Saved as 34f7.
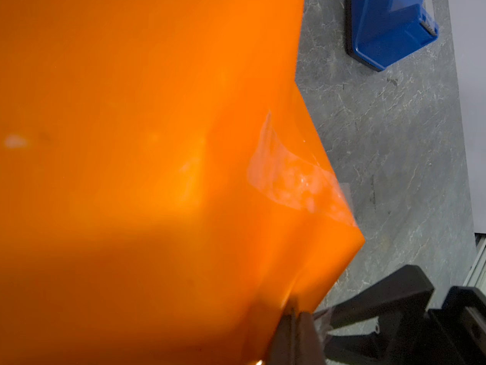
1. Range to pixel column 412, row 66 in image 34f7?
12.5 inches or so.
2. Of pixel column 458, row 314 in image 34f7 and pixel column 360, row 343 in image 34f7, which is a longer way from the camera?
The farther one is pixel column 360, row 343 in image 34f7.
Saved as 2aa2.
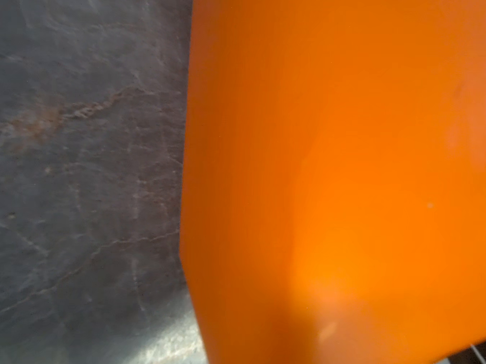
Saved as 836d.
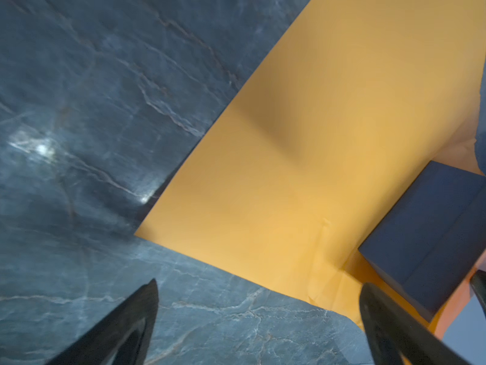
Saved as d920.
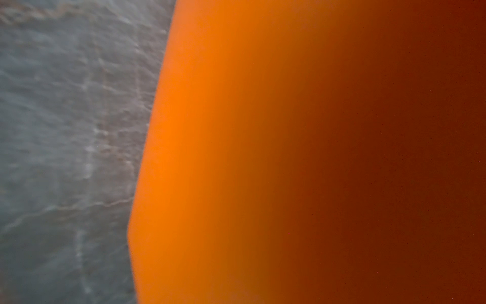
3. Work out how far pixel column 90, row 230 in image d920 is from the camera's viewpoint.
Depth: 2.3 inches.
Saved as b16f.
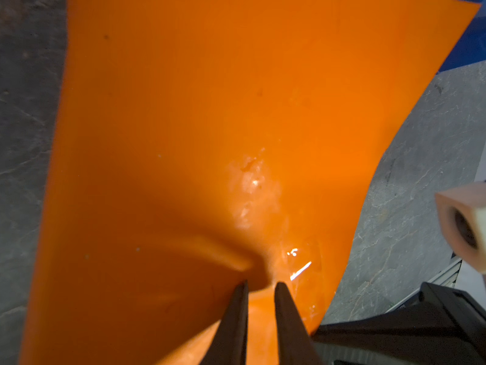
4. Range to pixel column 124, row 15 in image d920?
2.2 inches or so.
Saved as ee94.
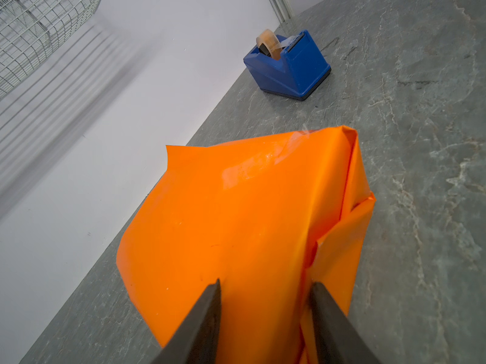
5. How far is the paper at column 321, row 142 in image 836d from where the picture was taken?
5.6 inches or so.
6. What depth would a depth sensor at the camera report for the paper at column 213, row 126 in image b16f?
2.6 inches or so.
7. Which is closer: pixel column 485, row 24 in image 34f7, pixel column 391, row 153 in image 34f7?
Pixel column 391, row 153 in image 34f7.
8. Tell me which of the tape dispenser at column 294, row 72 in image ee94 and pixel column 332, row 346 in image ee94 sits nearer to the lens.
The closer one is pixel column 332, row 346 in image ee94.
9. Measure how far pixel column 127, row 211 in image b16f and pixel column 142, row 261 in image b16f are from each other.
That's roughly 0.7 inches.
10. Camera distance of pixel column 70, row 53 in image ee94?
It's roughly 16.7 inches from the lens.
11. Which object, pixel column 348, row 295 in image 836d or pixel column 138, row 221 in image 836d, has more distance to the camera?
It would be pixel column 348, row 295 in image 836d.
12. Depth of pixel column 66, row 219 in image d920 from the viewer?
About 2.1 inches from the camera.
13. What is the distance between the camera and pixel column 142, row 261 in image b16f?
It's 2.8 inches away.
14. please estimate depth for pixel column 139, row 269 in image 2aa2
About 4.1 inches.
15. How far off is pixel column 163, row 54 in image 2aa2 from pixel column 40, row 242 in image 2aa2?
approx 3.3 inches
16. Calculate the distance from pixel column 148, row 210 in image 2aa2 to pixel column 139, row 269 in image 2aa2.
0.9 inches
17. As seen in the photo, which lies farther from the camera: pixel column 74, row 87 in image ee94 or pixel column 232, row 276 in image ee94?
Pixel column 74, row 87 in image ee94 sits farther back.
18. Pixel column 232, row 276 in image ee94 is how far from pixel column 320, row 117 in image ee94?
Roughly 8.5 inches in a straight line.
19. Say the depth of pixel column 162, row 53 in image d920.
That's 2.5 inches.
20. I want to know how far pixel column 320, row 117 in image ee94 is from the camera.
About 9.8 inches from the camera.
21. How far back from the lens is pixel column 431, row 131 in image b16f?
Estimated at 11.2 inches.
